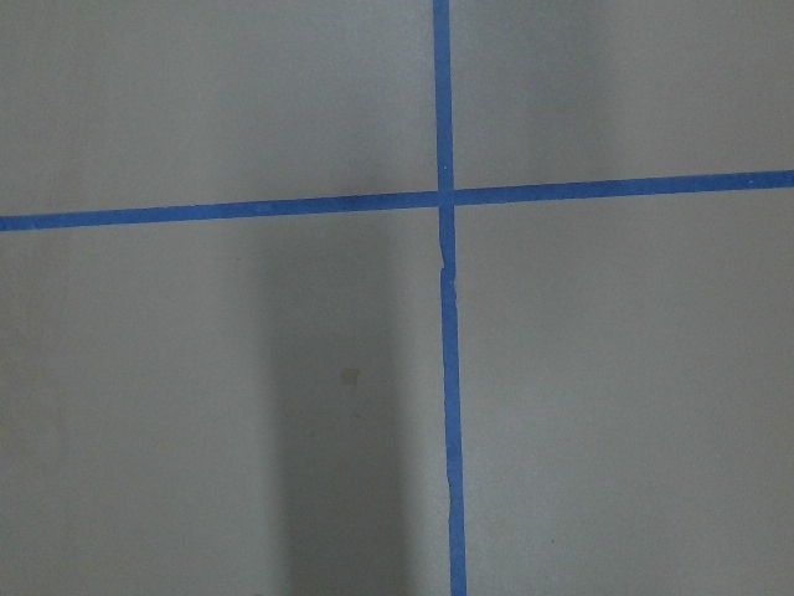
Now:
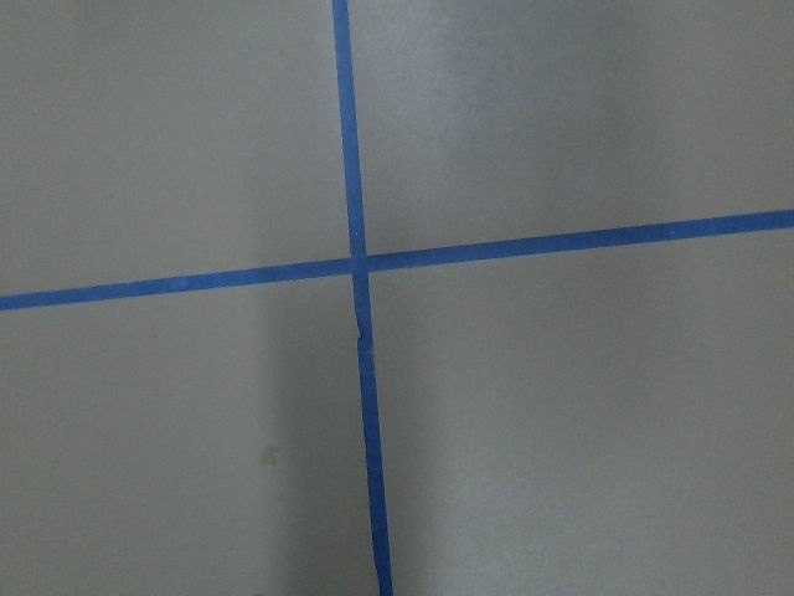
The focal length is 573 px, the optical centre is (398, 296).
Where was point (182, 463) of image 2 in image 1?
[264, 380]
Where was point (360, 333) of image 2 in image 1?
[443, 263]
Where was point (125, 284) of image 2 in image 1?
[208, 206]
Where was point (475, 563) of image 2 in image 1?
[543, 478]
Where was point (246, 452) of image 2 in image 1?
[327, 372]
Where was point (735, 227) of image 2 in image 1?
out of view
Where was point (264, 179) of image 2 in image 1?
[354, 108]
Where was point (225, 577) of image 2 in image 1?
[303, 487]
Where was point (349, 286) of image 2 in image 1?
[436, 217]
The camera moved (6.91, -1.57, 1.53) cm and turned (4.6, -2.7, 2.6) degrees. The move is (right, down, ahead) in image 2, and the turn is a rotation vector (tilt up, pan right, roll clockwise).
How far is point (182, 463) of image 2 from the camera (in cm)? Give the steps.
In image 1: (264, 380)
Lens distortion: small
Corrected for the turn = (264, 380) rotated by (-4.6, 2.7, -2.6) degrees = (295, 432)
Parallax in x = 295 − 182 = 113 px
Pixels from centre = 295 − 398 = -103 px
Depth = (focal length × move right − pixels from centre × move ahead) ÷ parallax = (573 × 6.91 − (-103) × 1.53) ÷ 113 = (3959.43 − (-157.59)) ÷ 113 = 4117.02 ÷ 113 = 36.4 cm
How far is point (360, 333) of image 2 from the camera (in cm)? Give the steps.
In image 1: (443, 263)
Lens distortion: small
Corrected for the turn = (443, 263) rotated by (-4.6, 2.7, -2.6) degrees = (470, 306)
Parallax in x = 470 − 360 = 110 px
Pixels from centre = 470 − 398 = 72 px
Depth = (focal length × move right − pixels from centre × move ahead) ÷ parallax = (573 × 6.91 − 72 × 1.53) ÷ 110 = (3959.43 − 110.16) ÷ 110 = 3849.27 ÷ 110 = 35.0 cm
